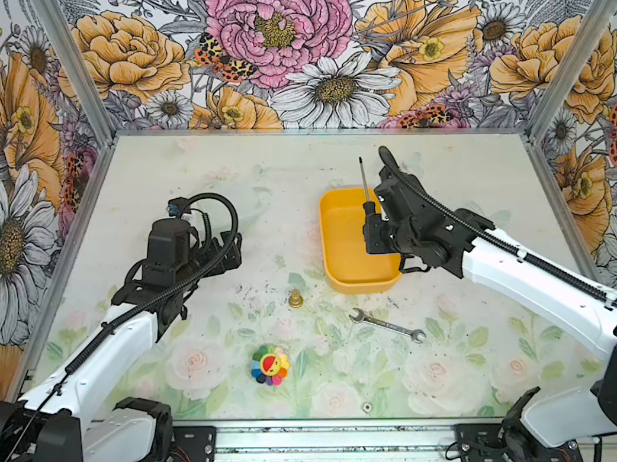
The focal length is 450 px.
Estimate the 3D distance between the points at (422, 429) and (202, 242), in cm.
50.4
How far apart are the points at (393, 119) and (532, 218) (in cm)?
43.2
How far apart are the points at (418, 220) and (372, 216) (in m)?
0.13
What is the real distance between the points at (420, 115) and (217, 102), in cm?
56.1
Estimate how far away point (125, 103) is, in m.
1.21
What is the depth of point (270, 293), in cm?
94.0
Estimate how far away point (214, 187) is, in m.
1.12
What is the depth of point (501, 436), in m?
0.76
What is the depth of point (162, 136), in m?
1.25
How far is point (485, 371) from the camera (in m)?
0.84
